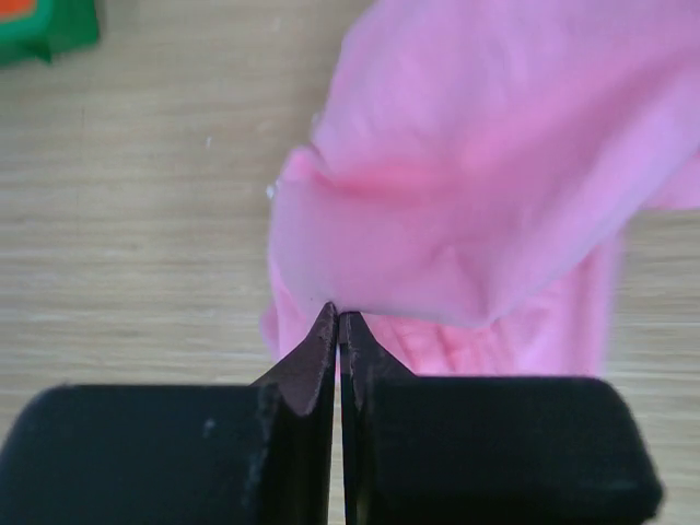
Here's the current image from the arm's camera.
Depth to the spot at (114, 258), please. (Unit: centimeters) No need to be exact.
Estimated at 33cm.
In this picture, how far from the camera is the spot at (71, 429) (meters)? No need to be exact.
Roughly 0.03m from the viewpoint.
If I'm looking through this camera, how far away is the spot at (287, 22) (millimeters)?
That's 297mm.
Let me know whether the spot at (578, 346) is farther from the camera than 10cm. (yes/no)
Yes
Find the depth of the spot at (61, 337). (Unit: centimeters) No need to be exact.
34cm or so.
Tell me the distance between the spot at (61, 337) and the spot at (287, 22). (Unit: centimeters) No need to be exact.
Just about 30cm.
